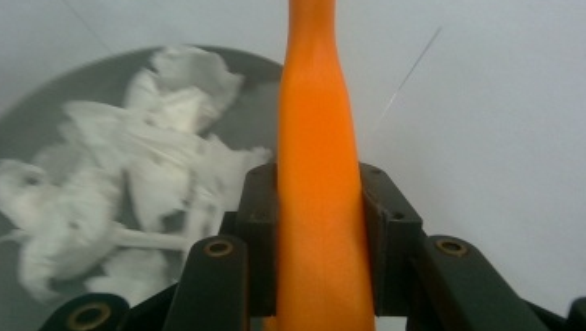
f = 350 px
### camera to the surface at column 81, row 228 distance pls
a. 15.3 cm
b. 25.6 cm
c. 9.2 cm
a

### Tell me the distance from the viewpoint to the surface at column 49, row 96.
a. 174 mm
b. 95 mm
a

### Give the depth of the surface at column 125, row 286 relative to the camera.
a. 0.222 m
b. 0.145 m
b

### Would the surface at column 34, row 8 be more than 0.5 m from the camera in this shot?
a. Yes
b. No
b

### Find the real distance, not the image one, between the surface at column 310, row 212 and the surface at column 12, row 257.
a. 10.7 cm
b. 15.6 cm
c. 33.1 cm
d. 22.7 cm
b

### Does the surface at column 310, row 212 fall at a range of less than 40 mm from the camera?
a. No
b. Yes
a

